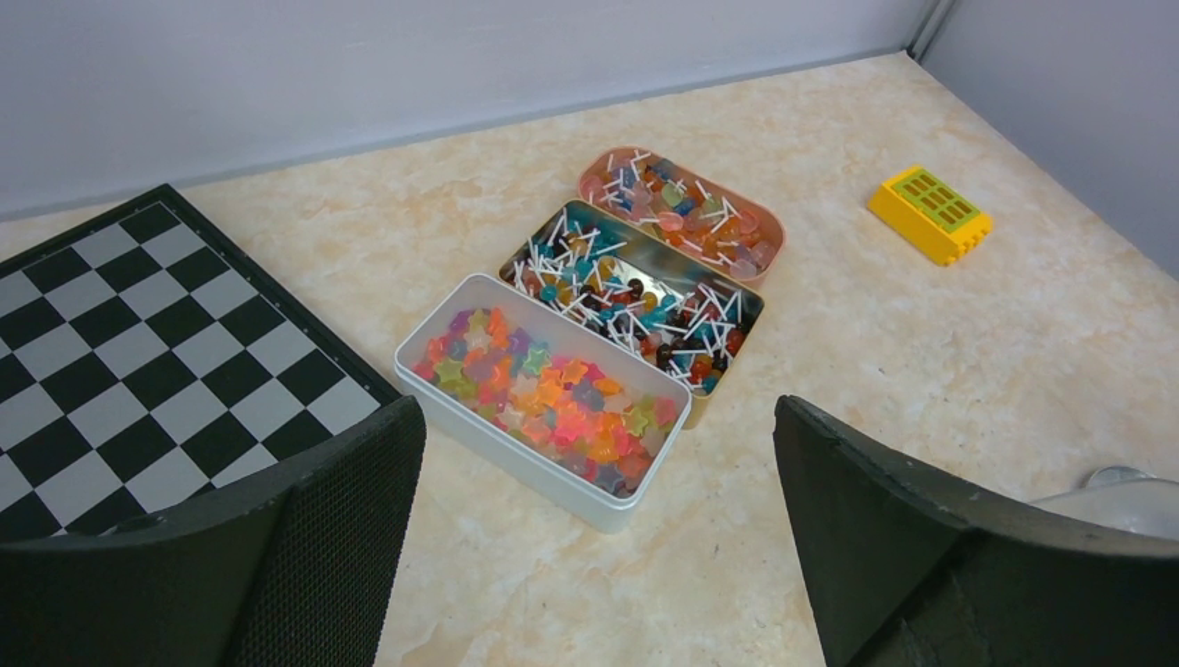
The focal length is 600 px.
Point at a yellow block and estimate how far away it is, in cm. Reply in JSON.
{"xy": [915, 202], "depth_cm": 59.0}
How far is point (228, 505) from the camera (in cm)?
8.0
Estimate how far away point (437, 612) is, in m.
0.371
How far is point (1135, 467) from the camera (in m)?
0.481
